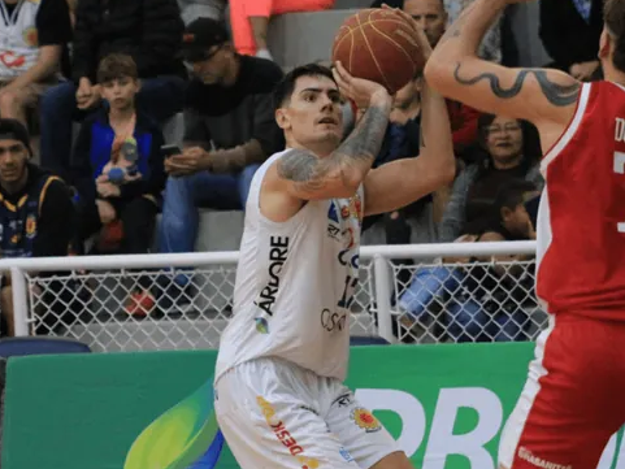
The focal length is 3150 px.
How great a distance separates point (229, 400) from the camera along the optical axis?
11.1 meters

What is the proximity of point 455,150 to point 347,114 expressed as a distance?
963mm

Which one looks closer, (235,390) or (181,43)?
(235,390)

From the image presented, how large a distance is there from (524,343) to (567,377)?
14.4 feet

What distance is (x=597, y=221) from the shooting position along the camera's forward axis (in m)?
10.1

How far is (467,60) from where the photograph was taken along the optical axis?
426 inches

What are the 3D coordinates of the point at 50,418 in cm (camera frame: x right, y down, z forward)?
(-123, 87, 1480)

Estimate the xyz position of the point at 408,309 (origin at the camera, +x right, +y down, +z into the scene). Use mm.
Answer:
(469, 367, 15332)

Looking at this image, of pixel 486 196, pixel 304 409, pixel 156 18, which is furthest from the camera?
pixel 156 18

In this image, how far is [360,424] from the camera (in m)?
11.2

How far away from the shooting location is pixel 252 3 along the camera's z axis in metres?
21.4

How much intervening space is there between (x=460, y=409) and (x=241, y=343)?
10.6 feet

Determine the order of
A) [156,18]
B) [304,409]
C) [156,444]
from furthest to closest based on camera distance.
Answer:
[156,18], [156,444], [304,409]

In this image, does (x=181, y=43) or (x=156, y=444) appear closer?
(x=156, y=444)

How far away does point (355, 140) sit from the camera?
438 inches

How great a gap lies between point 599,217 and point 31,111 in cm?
1157

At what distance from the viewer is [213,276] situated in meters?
18.5

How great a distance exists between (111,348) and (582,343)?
7.92 metres

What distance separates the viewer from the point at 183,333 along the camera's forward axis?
16.1m

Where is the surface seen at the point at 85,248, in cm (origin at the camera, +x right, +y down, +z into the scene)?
(-142, 9, 1959)

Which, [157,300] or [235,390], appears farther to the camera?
[157,300]

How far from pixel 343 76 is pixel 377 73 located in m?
0.25

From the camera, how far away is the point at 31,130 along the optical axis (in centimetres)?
2163
